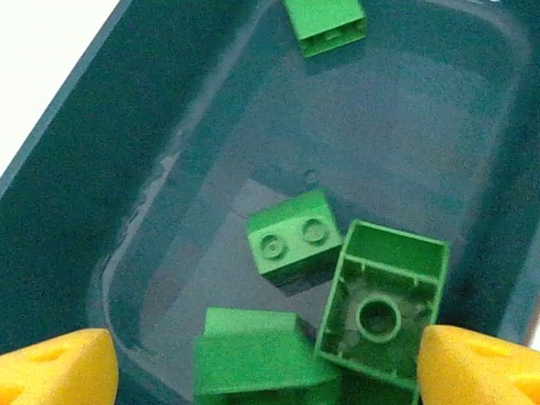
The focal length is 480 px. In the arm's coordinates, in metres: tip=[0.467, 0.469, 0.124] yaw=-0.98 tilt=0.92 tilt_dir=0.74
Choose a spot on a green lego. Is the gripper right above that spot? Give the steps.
Green lego: pixel (327, 15)
Where the gripper would land: (297, 367)
Error right in the image ≈ 0.017 m
Error up in the image ≈ 0.153 m
Image right, in the arm's axes = (cos(yaw), sin(yaw)) = (cos(-0.98), sin(-0.98)) = (0.557, -0.830)
Image up, in the arm's axes = (-sin(yaw), cos(yaw)) = (0.830, 0.557)
Move = error right × image right + error up × image up = 0.017 × (0.557, -0.830) + 0.153 × (0.830, 0.557) = (0.136, 0.071) m
Goal = tip + move = (0.467, 0.469) + (0.136, 0.071) = (0.603, 0.540) m
Length of the move = √(0.136² + 0.071²) = 0.153 m
Lined up (within 0.02 m)? 0.153 ≥ 0.02, so no
